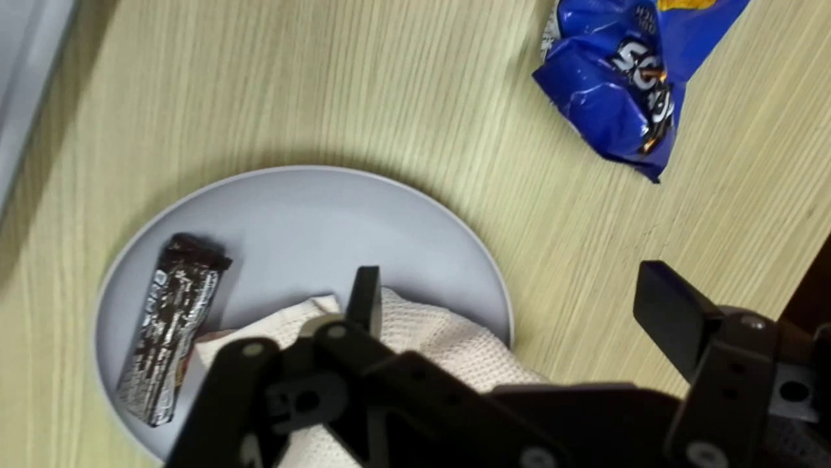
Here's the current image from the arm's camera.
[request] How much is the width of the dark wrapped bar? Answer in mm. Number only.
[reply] 32
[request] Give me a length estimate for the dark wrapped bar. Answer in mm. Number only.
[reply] 117
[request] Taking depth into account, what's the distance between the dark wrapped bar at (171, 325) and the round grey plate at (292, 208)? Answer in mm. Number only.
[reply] 95
